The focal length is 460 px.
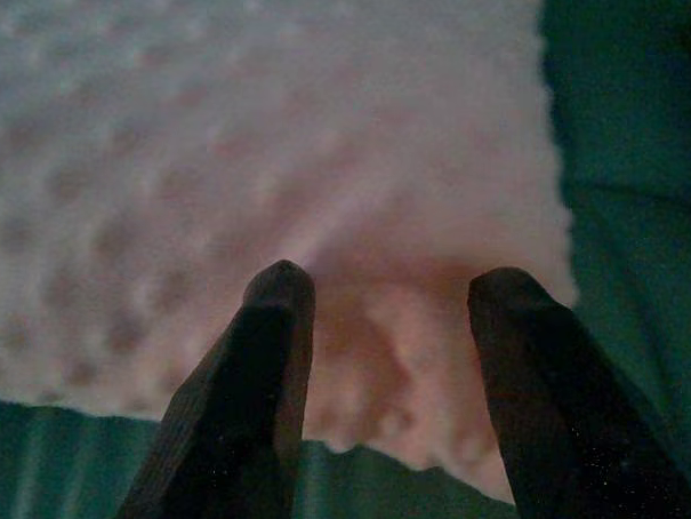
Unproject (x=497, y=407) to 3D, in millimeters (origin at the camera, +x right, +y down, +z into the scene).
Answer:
(29, 29, 90)

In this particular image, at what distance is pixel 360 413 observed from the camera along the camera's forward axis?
129 millimetres

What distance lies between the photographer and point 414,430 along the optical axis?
0.128 m

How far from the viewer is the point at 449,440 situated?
4.95 inches

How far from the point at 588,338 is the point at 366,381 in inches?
2.60

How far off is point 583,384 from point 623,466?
0.011 m

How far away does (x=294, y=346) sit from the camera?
0.075 meters

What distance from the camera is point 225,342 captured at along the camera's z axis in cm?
7.3

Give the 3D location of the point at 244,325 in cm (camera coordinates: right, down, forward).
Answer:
(-1.6, 1.0, 7.5)

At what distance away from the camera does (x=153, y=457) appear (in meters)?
0.062

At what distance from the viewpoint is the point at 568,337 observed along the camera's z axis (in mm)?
71

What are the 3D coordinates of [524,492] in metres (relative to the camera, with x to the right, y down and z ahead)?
(0.030, 0.038, 0.077)

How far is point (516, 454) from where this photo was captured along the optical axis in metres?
0.079

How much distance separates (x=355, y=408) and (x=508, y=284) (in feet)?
0.196

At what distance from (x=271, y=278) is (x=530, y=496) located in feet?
0.197

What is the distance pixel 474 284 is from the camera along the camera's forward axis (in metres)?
0.105

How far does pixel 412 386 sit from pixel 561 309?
0.056 m
